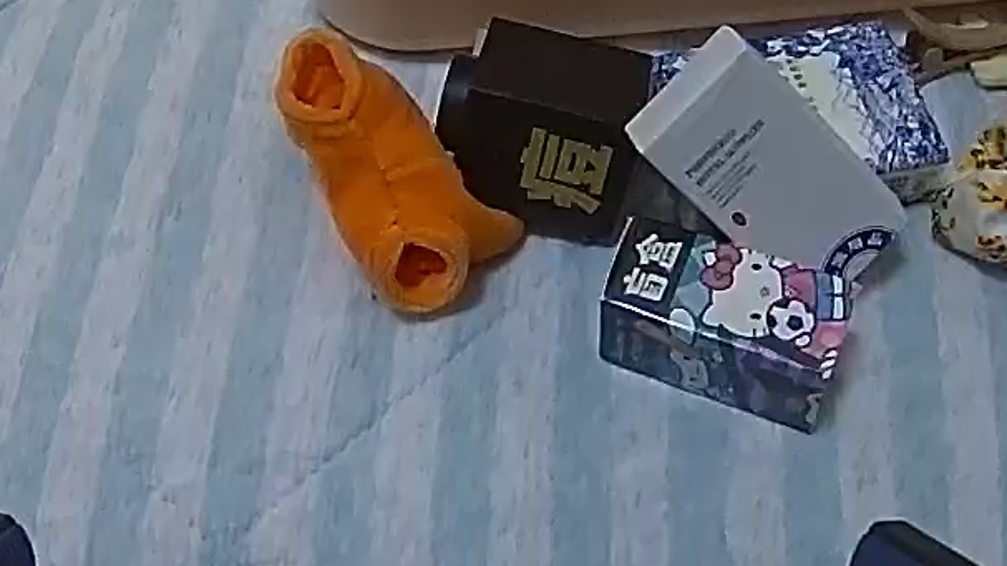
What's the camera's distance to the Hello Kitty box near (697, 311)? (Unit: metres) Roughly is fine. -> Approximately 0.25 metres.
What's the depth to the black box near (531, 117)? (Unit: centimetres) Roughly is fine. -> 27 centimetres.
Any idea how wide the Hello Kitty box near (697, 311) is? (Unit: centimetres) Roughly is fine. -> 3 centimetres wide.
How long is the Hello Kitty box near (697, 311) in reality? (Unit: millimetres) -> Somewhere around 49 millimetres.
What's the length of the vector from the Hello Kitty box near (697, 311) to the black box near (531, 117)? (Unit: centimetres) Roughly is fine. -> Roughly 6 centimetres.
